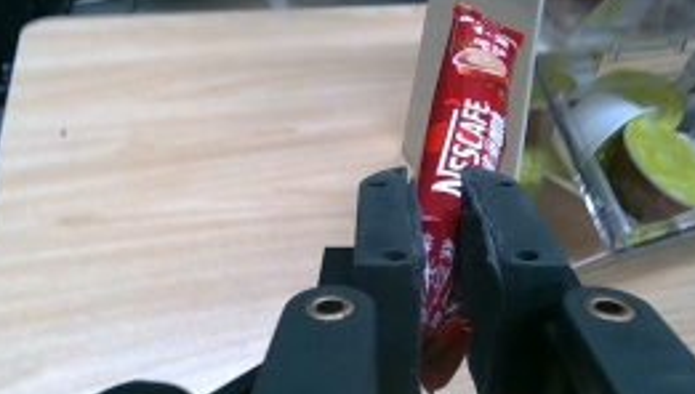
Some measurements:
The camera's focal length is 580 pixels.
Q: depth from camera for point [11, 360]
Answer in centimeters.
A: The camera is 25.9 centimeters from point [11, 360].
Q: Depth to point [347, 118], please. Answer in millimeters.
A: 410 millimeters.
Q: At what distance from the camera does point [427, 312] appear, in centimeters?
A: 9.5 centimeters from the camera.
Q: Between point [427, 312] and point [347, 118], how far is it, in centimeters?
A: About 32.4 centimeters apart.
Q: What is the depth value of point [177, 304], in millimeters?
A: It's roughly 286 millimeters from the lens.
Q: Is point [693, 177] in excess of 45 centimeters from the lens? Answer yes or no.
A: no
